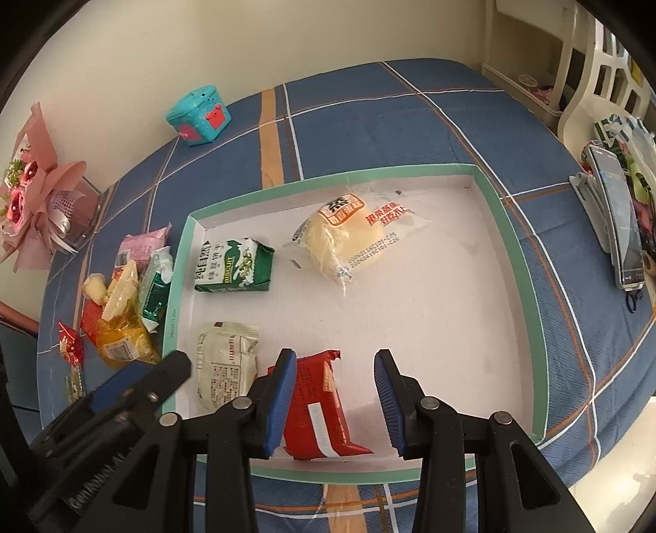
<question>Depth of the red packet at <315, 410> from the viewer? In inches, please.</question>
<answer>Around 5.7 inches</answer>
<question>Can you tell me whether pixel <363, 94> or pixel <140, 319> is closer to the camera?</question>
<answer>Pixel <140, 319></answer>
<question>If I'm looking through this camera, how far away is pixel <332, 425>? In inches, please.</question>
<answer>Around 5.5 inches</answer>
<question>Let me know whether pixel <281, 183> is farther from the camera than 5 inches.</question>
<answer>Yes</answer>
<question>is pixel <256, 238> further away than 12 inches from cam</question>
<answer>No</answer>
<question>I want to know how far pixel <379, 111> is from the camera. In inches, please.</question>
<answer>Around 10.6 inches</answer>
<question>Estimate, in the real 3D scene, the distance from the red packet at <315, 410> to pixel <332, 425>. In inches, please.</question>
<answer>Around 0.6 inches</answer>
